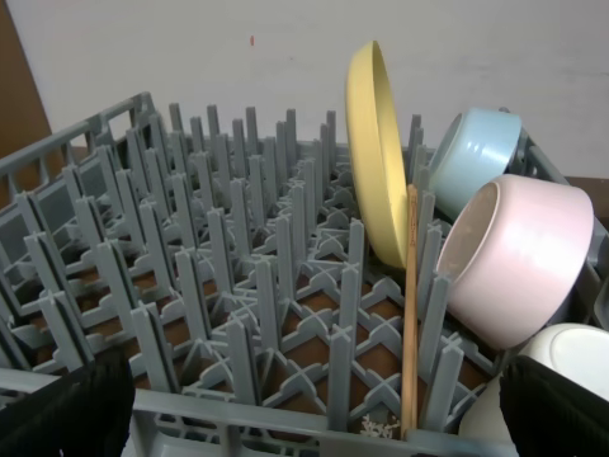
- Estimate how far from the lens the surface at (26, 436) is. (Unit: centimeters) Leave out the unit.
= 6.4
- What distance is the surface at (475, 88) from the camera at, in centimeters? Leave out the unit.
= 53.0
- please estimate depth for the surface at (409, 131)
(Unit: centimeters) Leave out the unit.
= 57.2
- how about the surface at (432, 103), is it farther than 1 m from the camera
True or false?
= False.
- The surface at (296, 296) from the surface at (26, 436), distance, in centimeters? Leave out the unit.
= 28.6
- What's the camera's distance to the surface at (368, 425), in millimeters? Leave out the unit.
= 250
